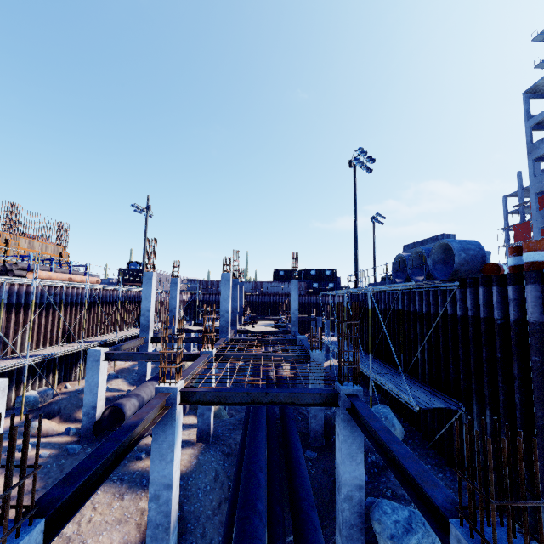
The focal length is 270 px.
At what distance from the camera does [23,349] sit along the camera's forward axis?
14.9 meters

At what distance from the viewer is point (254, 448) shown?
8297mm

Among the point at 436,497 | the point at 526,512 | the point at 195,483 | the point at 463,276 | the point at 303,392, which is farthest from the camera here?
the point at 463,276

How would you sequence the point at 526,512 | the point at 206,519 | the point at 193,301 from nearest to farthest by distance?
the point at 526,512 → the point at 206,519 → the point at 193,301

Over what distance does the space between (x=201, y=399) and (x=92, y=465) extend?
3577 mm

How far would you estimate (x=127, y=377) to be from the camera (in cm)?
1983

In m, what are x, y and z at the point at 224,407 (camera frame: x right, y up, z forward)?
(-2.92, -8.38, 16.81)

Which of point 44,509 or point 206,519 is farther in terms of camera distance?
point 206,519

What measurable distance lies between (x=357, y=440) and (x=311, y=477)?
480 cm

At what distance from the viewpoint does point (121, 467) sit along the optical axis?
9.88m

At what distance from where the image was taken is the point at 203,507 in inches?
354

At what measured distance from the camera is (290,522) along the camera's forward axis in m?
9.15

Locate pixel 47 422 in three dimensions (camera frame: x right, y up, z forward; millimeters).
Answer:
(-10881, -7261, 13164)

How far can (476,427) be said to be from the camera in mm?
8328

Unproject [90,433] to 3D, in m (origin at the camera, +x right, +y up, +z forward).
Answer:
(-7.89, -7.04, 11.82)

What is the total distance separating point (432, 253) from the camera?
1168 cm

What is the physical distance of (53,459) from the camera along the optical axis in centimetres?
1025

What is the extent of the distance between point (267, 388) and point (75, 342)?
17.0 metres

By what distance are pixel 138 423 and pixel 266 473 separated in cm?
419

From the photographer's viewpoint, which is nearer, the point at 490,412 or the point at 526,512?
the point at 526,512

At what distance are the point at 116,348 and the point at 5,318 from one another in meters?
5.92

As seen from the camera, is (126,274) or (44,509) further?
(126,274)

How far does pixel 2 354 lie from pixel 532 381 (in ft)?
69.3
